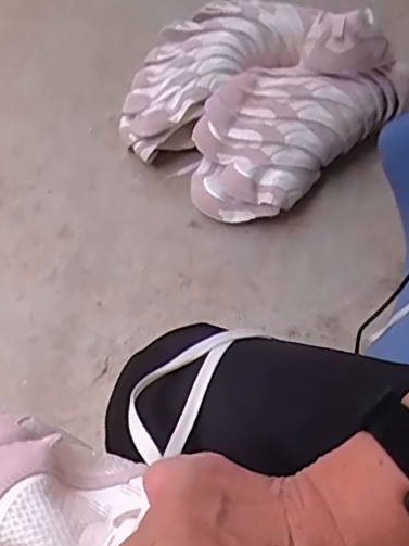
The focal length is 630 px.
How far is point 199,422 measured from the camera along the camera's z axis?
1.171 feet

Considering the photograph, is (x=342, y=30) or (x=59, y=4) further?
(x=59, y=4)

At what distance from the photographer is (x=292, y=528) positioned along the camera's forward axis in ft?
0.82

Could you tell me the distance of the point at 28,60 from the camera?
124.3 cm

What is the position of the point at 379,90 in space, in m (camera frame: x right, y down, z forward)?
(0.275, -0.287, 0.989)

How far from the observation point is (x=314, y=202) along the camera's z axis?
3.168 ft

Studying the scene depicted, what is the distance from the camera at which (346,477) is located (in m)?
0.26

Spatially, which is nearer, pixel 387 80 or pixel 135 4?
pixel 387 80

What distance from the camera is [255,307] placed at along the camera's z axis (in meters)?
0.91

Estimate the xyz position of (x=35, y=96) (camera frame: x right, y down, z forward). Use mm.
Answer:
(-315, -330, 1210)

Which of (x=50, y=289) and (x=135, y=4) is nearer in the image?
(x=50, y=289)

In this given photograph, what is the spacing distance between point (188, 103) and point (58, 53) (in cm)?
43.3

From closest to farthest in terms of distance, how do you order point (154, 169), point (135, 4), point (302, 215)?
point (302, 215) → point (154, 169) → point (135, 4)

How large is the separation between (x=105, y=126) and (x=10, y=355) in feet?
1.53

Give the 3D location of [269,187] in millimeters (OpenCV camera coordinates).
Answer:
(96, -126, 928)

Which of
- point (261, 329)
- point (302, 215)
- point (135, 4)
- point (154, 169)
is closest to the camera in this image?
point (261, 329)

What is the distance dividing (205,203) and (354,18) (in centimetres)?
34.6

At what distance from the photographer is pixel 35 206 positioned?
1.04 meters

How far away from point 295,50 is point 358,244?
357 millimetres

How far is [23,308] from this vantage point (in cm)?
94.1

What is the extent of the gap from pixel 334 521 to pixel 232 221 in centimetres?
74.4

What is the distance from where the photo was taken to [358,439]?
27.4 cm

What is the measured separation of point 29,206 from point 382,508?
0.89 m
